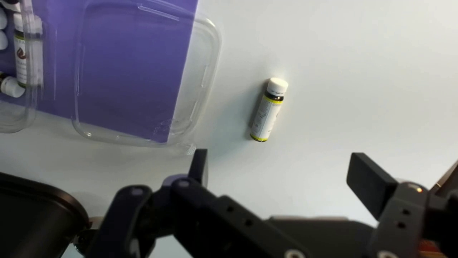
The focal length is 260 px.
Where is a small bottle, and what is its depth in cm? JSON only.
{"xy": [267, 110], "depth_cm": 31.3}
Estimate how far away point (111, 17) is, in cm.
27.0
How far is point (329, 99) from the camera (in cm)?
32.2
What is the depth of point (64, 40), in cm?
28.3
